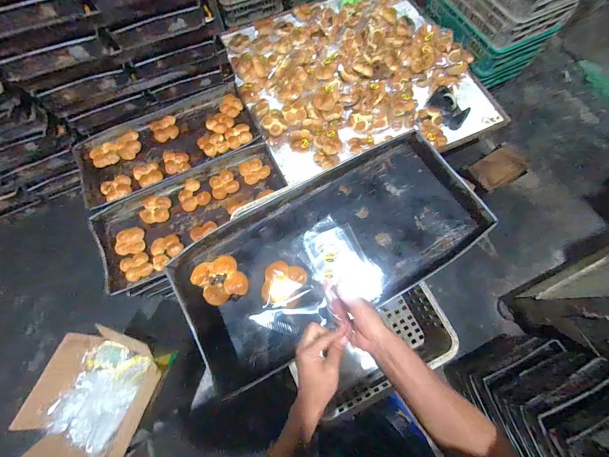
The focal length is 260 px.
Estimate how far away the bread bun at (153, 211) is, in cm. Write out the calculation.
Edge pixels: (139, 212), (169, 212)
Physical size ≈ 13.3 cm
Apparent size = 169 - 139 = 30 px
Depth = focal length * physical size / apparent size = 260 * 13.3 / 30 = 115.3 cm
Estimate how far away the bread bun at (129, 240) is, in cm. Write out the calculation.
Edge pixels: (113, 247), (145, 247)
Physical size ≈ 13.2 cm
Apparent size = 145 - 113 = 32 px
Depth = focal length * physical size / apparent size = 260 * 13.2 / 32 = 107.2 cm
